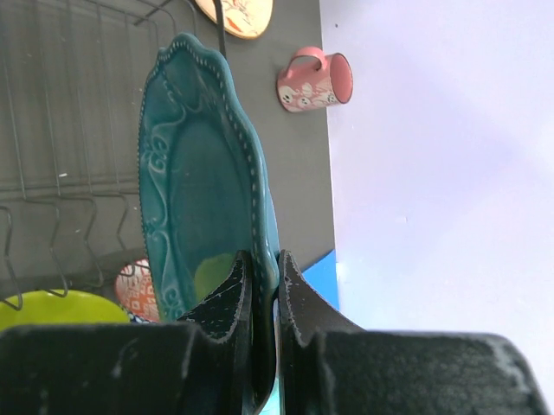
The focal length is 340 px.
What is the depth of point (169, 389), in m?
0.030
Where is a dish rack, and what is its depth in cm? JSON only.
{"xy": [78, 58], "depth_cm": 36.4}
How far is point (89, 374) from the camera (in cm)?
3.1
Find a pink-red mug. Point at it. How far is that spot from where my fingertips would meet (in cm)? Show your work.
Where the fingertips would meet: at (268, 256), depth ≈ 14.9 cm
Pink-red mug: at (320, 82), depth ≈ 57.7 cm
Forward = object depth − fingertip depth = 57.7 − 14.9 = 42.8 cm
Right of the fingertips ≈ 7.8 cm
Down from the fingertips ≈ -23.9 cm
Total distance = √(forward² + right² + down²) = √(42.8² + 7.8² + (-23.9)²) = 49.6 cm
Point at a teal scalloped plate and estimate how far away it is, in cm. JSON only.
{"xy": [206, 205], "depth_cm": 19.9}
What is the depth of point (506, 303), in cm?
64.9
